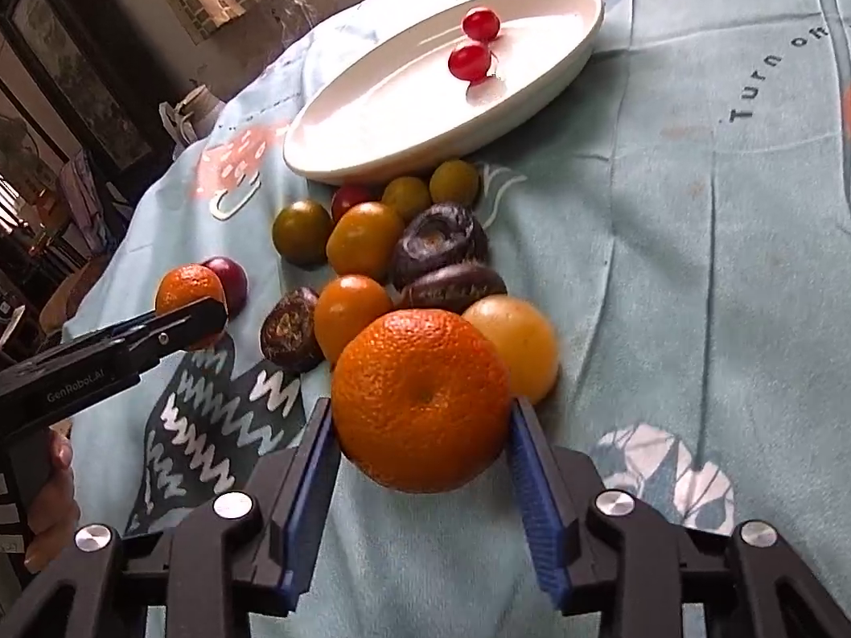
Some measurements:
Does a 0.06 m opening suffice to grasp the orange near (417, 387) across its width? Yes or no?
Yes.
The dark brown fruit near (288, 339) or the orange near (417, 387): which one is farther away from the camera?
dark brown fruit
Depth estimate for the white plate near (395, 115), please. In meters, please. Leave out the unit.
0.365
